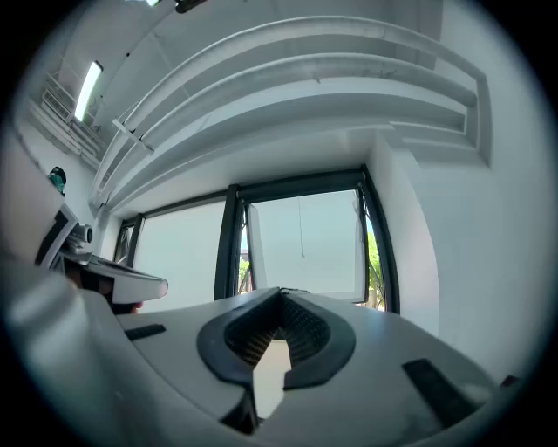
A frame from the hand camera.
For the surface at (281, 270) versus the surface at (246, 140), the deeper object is the surface at (281, 270).
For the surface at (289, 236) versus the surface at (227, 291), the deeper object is the surface at (289, 236).
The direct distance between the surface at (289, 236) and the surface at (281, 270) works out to 10 inches.
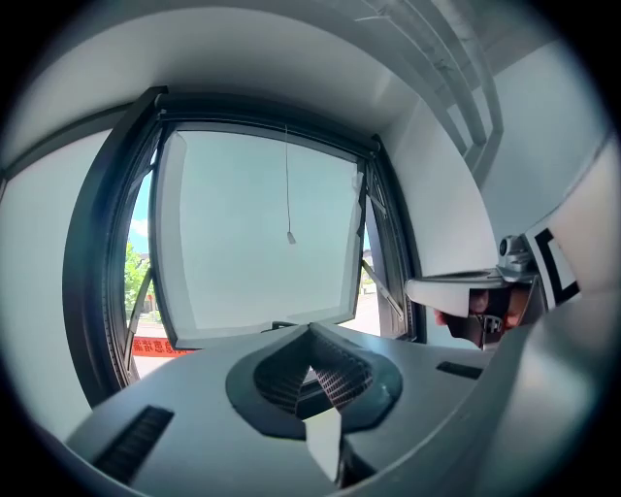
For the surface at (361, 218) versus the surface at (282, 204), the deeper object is the surface at (361, 218).
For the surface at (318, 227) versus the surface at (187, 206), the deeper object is the surface at (318, 227).
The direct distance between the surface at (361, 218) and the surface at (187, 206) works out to 26 inches.
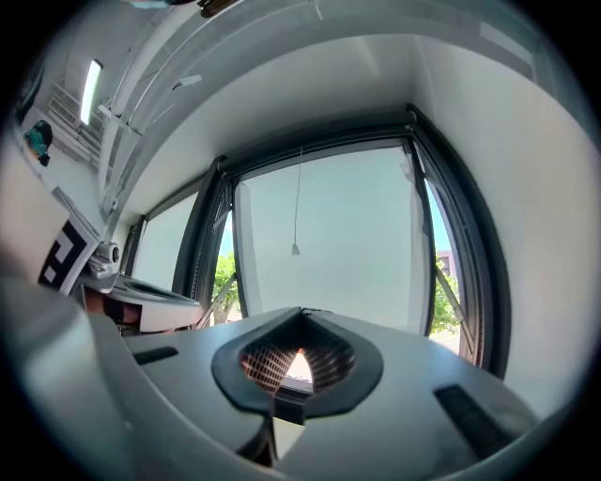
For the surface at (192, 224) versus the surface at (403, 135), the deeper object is the surface at (192, 224).
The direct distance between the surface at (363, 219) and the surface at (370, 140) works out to 12 inches.
